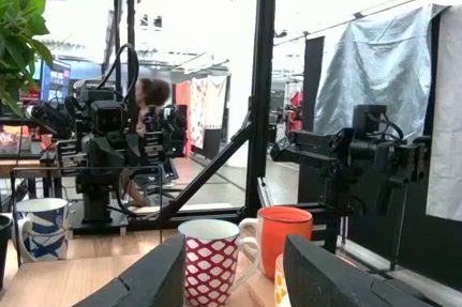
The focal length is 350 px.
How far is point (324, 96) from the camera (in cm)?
280.4
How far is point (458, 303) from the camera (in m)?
2.079
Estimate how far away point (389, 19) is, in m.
2.453
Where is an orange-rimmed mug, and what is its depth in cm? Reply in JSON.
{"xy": [281, 220], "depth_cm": 52.7}
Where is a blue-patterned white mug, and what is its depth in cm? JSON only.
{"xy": [42, 213], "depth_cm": 53.8}
